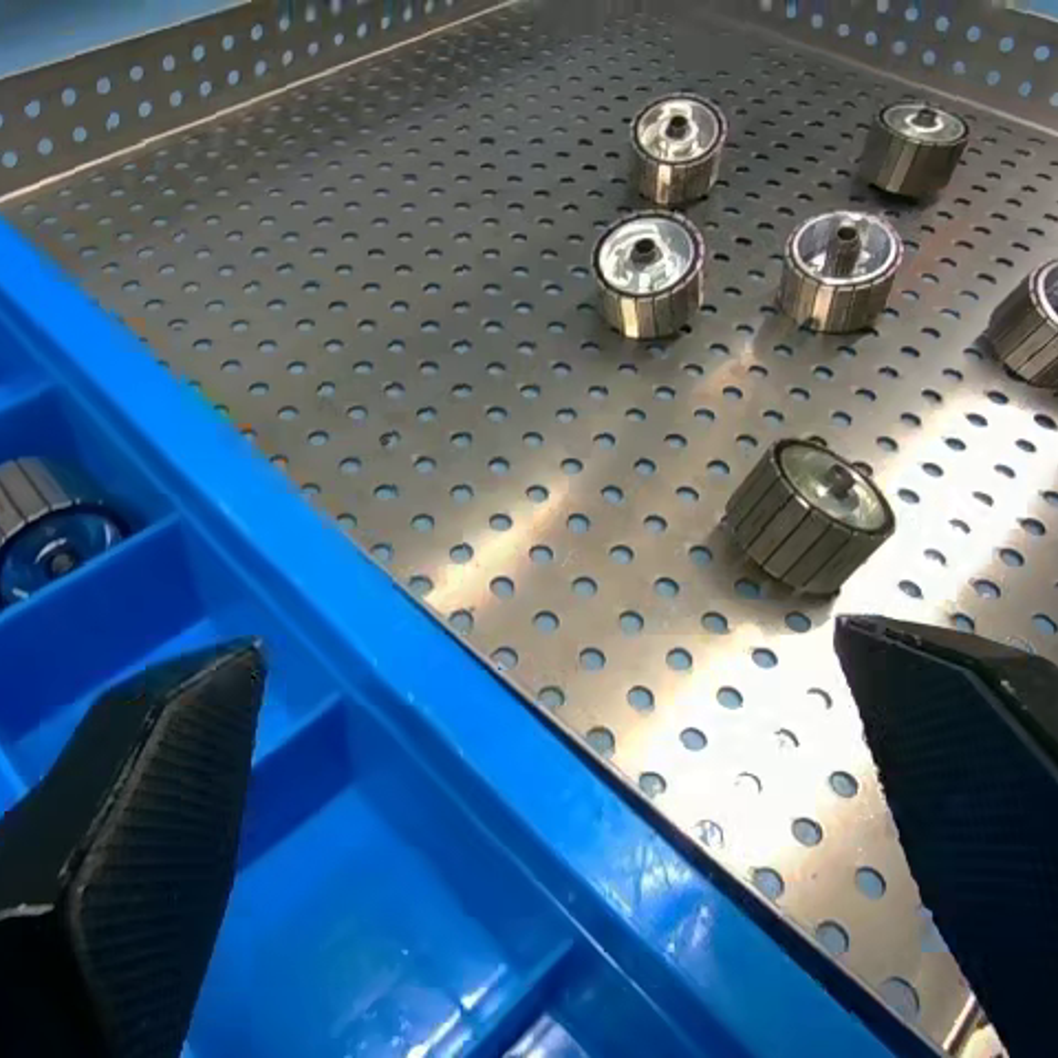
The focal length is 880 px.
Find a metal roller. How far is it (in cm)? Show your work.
Position in the image: (807, 516)
Edge pixels: (756, 466), (859, 565)
Size in the image = sqrt((859 - 756)^2 + (565 - 466)^2) = 143 px
Physical size: about 3.7 cm
Distance from the camera = focal length * physical size / size in the image = 880 * 3.7 / 143 = 22.8 cm
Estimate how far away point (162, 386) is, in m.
0.173
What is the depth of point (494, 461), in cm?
27.8
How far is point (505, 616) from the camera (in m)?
0.237
